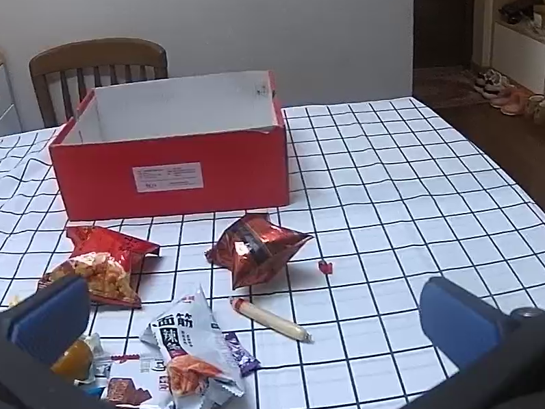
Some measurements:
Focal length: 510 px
Were the photo reflected across its vertical midline, where would the white packet @ (186, 333) end up, right or left?
Right.
A crop window starts centred on the image; to bring it closer to the white packet @ (186, 333), should it slide left or right?
Left.
